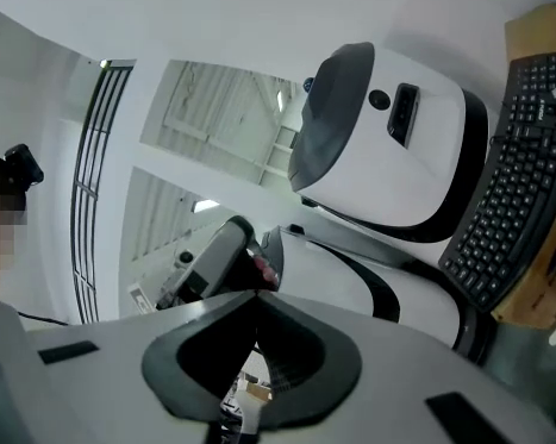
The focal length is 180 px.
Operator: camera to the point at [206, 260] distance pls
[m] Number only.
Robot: 0.134
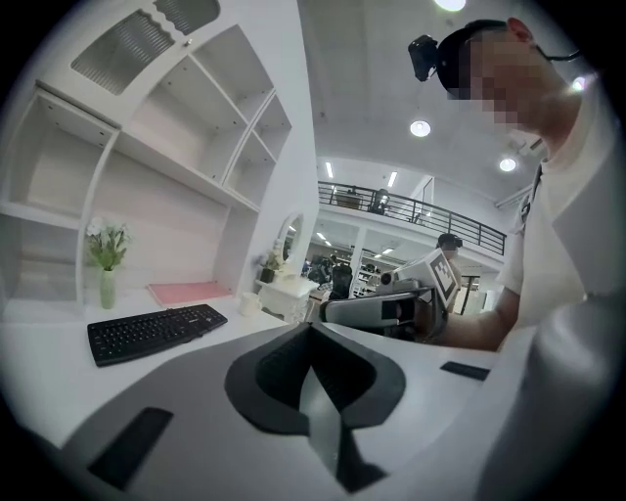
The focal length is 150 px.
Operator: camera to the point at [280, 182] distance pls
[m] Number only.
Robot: 1.261
